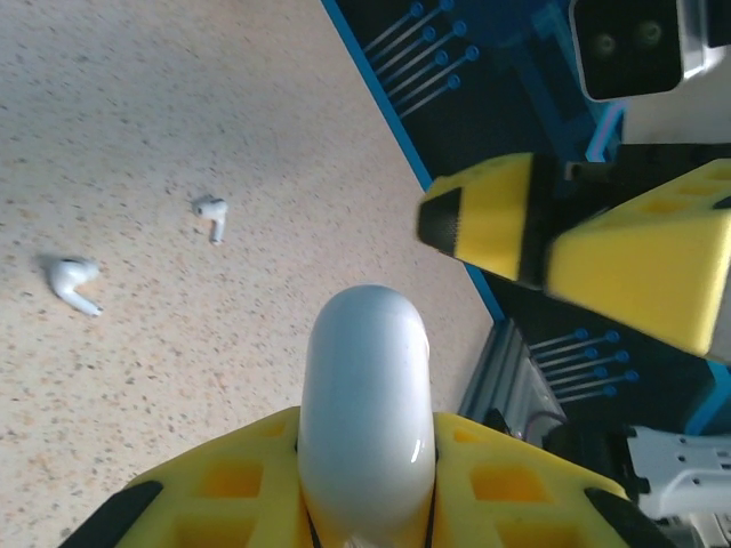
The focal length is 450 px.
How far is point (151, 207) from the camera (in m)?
0.284
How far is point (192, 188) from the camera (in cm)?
31.5
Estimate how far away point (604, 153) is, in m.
0.582
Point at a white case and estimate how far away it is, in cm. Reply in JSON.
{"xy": [366, 400], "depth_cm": 6.2}
